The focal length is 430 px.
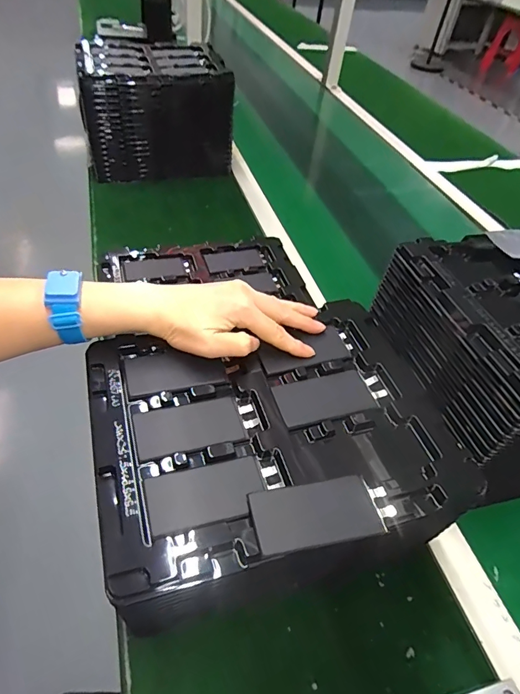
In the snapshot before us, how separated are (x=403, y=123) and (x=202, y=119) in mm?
884

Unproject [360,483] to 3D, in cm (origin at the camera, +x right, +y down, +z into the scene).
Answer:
(7.2, 9.8, 30.5)

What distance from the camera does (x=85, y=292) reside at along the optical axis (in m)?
0.356

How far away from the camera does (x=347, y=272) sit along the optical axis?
4.124 ft

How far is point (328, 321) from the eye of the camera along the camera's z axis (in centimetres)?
42.8

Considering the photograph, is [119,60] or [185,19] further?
[185,19]

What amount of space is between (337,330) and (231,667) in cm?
30.8

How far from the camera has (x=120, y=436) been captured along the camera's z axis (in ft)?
1.024

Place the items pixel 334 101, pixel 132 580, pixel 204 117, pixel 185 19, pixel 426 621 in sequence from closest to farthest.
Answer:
pixel 132 580
pixel 426 621
pixel 204 117
pixel 185 19
pixel 334 101

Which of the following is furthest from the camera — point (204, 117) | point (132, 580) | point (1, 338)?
point (204, 117)

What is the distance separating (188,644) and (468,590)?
25.7 cm

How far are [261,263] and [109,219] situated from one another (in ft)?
1.045

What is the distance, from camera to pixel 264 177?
4.122ft

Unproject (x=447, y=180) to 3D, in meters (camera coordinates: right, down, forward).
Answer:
(0.437, -0.388, 1.040)

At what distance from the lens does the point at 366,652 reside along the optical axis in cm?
35.7

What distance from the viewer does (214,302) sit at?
1.203 feet

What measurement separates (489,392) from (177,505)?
0.265 m

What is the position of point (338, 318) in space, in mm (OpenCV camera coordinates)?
(76, -27, 427)

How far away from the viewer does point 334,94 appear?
1333mm

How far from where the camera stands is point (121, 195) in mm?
819

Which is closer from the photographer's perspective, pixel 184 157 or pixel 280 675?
pixel 280 675

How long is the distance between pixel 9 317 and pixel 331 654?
0.382 meters
